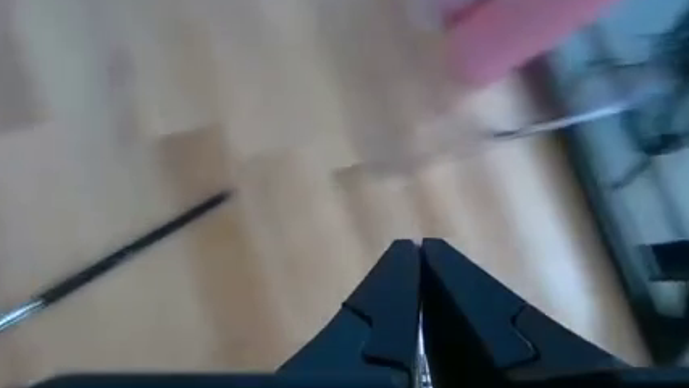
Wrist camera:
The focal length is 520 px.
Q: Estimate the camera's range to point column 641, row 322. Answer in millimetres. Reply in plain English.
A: Along the camera's viewing axis, point column 641, row 322 is 374 mm out.
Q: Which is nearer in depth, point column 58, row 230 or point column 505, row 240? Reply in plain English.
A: From the camera's viewpoint, the closer of point column 58, row 230 and point column 505, row 240 is point column 58, row 230.
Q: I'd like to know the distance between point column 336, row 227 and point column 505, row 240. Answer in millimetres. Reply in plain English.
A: The straight-line distance between point column 336, row 227 and point column 505, row 240 is 125 mm.
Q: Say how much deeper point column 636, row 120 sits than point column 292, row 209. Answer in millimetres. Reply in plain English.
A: How much farther point column 636, row 120 is than point column 292, row 209 from the camera: 1101 mm.
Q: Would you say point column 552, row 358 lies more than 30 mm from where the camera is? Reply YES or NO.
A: YES.
